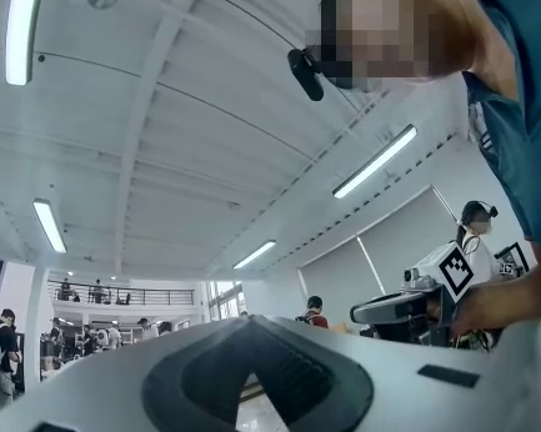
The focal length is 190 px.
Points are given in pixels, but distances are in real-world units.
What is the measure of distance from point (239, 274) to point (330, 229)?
248.3 centimetres

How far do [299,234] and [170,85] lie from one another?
3.252 meters

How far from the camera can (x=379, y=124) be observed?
6.239ft

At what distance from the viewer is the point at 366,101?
1.634 m

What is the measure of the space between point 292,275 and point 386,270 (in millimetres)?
2133

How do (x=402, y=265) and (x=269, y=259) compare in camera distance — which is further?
(x=269, y=259)

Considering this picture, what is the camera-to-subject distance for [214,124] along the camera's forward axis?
1.454 m

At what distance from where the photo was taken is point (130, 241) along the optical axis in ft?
8.095

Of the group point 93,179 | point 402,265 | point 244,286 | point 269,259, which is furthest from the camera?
point 244,286

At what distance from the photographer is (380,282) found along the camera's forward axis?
326.2cm

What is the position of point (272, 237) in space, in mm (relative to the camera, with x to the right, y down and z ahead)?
(51, 418, 3595)

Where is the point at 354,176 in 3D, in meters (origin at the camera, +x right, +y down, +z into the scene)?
(0.904, -0.421, 1.966)

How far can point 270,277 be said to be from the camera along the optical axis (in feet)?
16.640

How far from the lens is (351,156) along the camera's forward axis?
2.245m

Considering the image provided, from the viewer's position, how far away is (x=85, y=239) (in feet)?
6.804

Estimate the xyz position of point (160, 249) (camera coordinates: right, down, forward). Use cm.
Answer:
(-187.8, 57.5, 288.0)

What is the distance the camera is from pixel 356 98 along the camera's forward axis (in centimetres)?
157.6

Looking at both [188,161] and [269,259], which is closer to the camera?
[188,161]

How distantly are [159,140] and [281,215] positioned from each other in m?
2.027

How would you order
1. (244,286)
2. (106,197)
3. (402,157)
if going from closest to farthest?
(106,197)
(402,157)
(244,286)

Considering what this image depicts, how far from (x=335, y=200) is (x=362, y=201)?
729mm

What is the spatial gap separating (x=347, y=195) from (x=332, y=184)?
56.5 cm

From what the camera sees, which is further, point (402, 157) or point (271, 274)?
point (271, 274)
